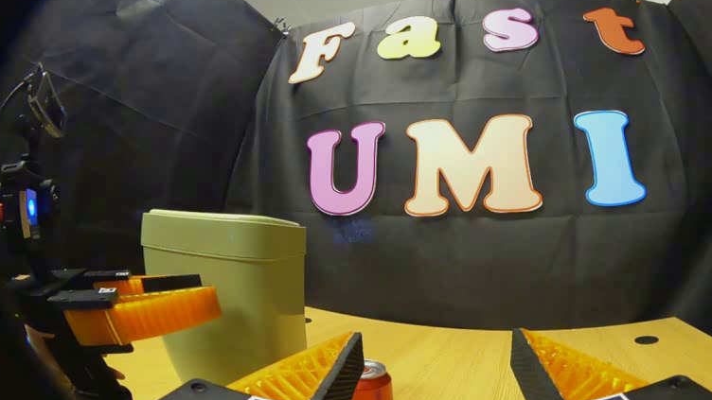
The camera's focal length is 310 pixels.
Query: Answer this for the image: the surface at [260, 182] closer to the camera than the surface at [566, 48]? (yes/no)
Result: No.
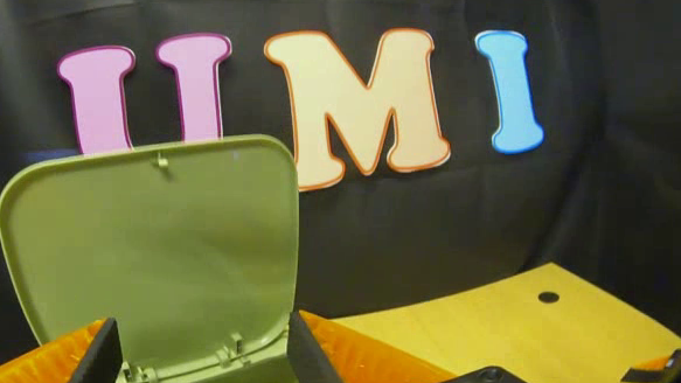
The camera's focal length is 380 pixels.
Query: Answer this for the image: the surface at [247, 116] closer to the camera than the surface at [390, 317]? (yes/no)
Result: Yes.
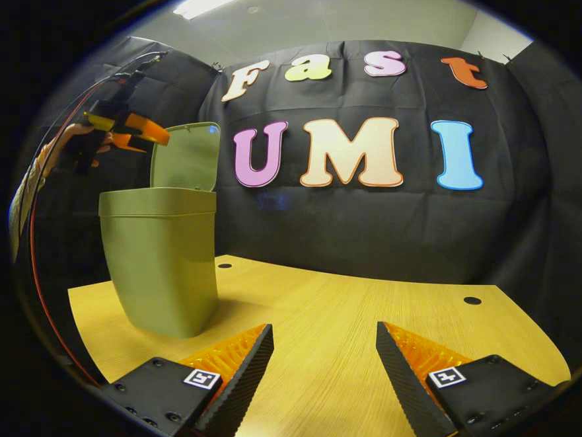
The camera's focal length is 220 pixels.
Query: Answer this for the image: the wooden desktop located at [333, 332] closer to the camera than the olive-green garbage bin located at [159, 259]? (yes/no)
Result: No.
